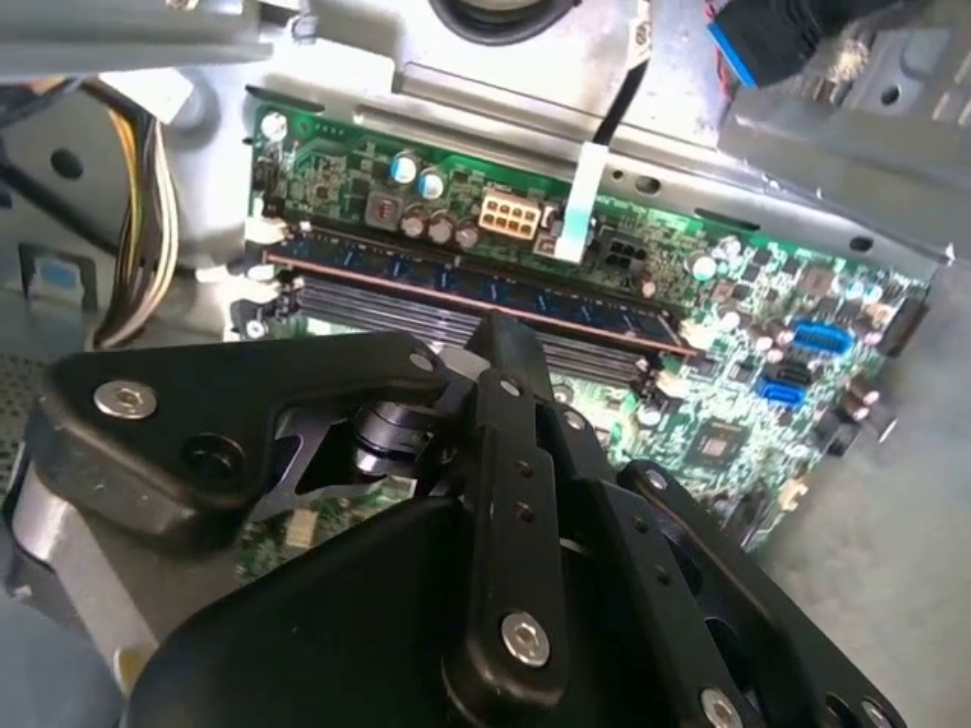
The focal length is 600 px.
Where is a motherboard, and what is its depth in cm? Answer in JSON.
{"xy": [719, 349], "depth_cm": 23.0}
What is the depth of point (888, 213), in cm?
12.0
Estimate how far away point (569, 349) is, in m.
0.22
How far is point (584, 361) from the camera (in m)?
0.22
